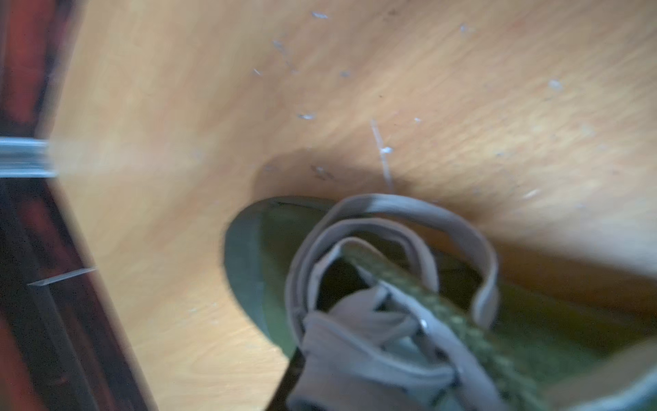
point (63, 205) camera distance = 12.3 inches
point (594, 192) to point (164, 123) dist = 10.5 inches
camera-to-point (164, 123) distance = 7.4 inches
point (594, 192) observed depth = 3.5 inches
